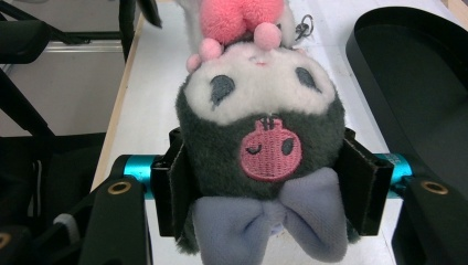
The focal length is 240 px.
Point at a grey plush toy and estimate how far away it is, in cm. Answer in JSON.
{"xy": [261, 112], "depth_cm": 6.0}
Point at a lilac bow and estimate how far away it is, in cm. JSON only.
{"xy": [234, 221], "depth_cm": 6.2}
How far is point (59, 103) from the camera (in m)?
1.17
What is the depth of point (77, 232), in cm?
6.6
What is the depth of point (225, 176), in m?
0.07
